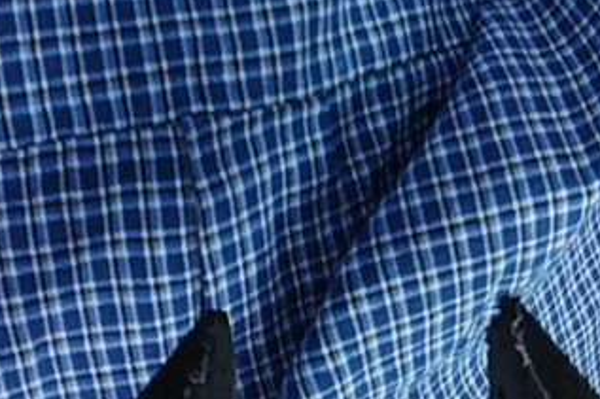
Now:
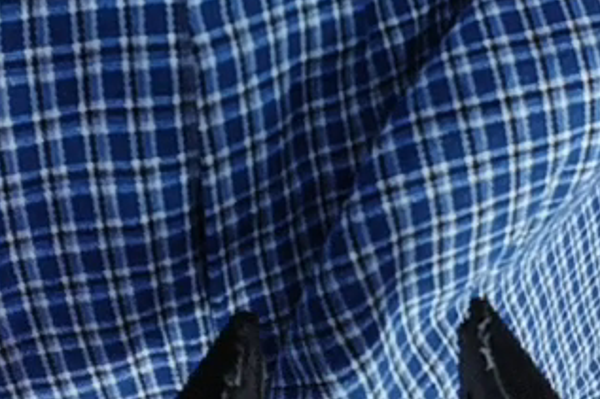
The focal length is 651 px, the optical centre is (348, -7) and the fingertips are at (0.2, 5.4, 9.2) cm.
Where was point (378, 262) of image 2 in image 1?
[346, 356]
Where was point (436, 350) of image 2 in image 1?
out of view
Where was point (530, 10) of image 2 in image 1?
[472, 151]
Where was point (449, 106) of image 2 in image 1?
[403, 233]
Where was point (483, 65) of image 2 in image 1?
[431, 198]
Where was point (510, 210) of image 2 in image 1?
[457, 313]
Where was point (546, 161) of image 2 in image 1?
[485, 274]
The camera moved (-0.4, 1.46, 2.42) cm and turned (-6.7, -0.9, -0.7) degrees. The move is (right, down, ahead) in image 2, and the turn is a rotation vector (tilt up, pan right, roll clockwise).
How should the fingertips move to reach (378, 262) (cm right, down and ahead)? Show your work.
Match in image 1: (346, 356)
Lens distortion: too large to triangulate
Depth by eye: about 9.8 cm
Right of the camera: about 0.5 cm
Down from the camera: about 4.3 cm
Offset = (right, down, depth) - fingertips = (0.5, 4.3, 9.8) - (0.2, 5.4, 9.2) = (0.3, -1.1, 0.6) cm
Between the fingers? maybe
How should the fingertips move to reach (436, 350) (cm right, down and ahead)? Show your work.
Match in image 1: out of view, so can't triangulate
Depth by eye: about 10.8 cm
Right of the camera: about 1.6 cm
Down from the camera: about 6.7 cm
Offset = (right, down, depth) - fingertips = (1.6, 6.7, 10.8) - (0.2, 5.4, 9.2) = (1.4, 1.3, 1.6) cm
Between the fingers? no
